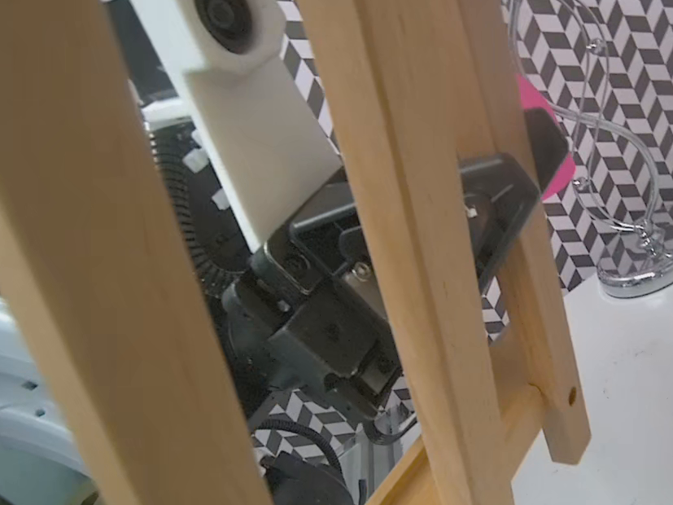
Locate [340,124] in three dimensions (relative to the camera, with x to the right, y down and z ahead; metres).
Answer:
(0.002, -0.023, 0.114)

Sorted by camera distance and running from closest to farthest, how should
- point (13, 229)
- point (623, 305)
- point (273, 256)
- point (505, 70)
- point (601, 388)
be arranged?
point (13, 229) < point (505, 70) < point (273, 256) < point (601, 388) < point (623, 305)

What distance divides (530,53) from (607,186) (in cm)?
17.8

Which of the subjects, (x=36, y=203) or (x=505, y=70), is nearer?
(x=36, y=203)

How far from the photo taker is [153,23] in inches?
7.28

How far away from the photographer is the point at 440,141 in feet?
0.375

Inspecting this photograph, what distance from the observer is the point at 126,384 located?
85mm

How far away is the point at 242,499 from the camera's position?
0.096 metres

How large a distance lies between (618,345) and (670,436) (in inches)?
5.18

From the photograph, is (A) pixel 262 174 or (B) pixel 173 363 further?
(A) pixel 262 174

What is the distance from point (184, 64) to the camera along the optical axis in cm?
18.6

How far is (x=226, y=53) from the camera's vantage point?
0.190m

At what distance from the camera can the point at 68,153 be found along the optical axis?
83 mm

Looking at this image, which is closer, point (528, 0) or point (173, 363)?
point (173, 363)

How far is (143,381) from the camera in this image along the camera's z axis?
0.283 ft

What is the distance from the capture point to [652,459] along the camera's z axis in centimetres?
33.6

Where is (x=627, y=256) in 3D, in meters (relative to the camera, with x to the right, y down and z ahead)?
(0.316, 0.002, 0.543)

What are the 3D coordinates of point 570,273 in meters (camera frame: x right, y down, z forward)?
(0.303, 0.023, 0.661)

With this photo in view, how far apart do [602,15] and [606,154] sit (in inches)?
5.79

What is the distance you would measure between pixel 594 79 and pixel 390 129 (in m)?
0.622

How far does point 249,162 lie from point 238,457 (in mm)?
113

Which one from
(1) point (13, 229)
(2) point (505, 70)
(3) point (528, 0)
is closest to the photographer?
(1) point (13, 229)

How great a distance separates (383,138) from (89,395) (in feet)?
0.203
